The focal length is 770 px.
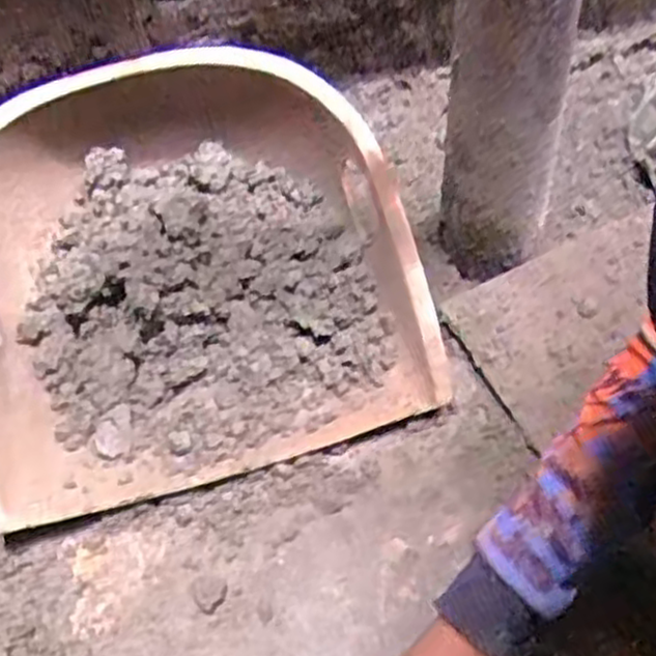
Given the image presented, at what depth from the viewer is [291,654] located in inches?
22.29

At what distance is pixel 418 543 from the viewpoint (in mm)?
609

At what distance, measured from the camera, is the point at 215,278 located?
2.272 ft

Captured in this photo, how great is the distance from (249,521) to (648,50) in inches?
29.50

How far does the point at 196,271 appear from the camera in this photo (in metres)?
0.69

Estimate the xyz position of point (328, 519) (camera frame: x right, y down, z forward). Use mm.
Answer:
(0, 152, 626)

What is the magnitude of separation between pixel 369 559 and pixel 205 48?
500 mm

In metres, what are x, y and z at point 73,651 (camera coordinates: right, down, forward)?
(-0.188, 0.238, 0.582)

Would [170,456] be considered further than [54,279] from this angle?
No

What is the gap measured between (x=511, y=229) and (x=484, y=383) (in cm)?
15.1

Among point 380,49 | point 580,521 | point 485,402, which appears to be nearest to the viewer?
point 580,521

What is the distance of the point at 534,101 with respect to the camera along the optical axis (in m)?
0.61

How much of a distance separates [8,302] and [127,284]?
14.3cm

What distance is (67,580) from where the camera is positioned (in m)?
0.61

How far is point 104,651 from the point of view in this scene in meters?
0.58

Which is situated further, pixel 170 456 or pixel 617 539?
pixel 170 456

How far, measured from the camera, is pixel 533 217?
0.71m

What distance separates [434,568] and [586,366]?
21.5cm

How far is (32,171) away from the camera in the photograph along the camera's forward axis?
792mm

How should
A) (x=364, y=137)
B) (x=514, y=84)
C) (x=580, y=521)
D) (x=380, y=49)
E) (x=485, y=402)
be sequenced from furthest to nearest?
(x=380, y=49)
(x=364, y=137)
(x=485, y=402)
(x=514, y=84)
(x=580, y=521)

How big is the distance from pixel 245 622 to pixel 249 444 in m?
0.14

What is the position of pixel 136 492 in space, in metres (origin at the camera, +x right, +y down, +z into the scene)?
(-0.155, 0.132, 0.629)

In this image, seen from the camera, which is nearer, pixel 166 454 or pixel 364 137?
pixel 166 454
